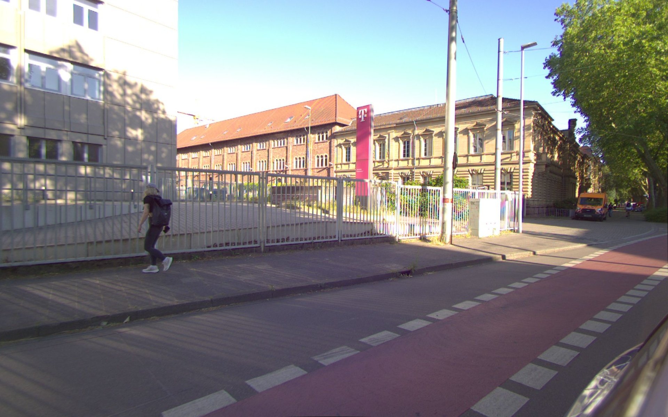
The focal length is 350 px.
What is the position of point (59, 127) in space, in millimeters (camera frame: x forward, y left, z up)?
(23113, 18055, 5009)

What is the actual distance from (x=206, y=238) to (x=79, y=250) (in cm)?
239

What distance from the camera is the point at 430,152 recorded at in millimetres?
38843

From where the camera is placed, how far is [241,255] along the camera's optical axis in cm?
821

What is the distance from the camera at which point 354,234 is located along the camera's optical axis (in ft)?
35.6

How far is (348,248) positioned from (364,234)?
53.2 inches

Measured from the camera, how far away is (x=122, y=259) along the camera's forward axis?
6.82 m

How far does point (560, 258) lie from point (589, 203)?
25.5 meters

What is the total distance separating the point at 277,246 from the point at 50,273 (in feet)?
14.9

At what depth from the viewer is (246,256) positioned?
8076mm

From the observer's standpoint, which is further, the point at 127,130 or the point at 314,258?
the point at 127,130

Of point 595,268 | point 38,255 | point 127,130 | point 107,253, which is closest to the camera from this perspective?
point 38,255

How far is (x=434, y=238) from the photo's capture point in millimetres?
11820

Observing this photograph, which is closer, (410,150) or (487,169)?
(487,169)

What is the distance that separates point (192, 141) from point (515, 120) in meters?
62.3

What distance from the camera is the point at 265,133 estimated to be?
189 feet

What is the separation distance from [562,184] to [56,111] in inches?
2176

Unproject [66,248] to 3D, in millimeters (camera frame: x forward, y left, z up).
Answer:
(6743, 5140, -820)

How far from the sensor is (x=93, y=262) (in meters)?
6.52

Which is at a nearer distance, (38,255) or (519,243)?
(38,255)

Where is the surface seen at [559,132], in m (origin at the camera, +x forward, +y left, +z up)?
(44.16, -29.46, 8.85)

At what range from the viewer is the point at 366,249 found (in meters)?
9.69

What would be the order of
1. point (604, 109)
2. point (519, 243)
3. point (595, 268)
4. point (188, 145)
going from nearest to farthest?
point (595, 268)
point (519, 243)
point (604, 109)
point (188, 145)
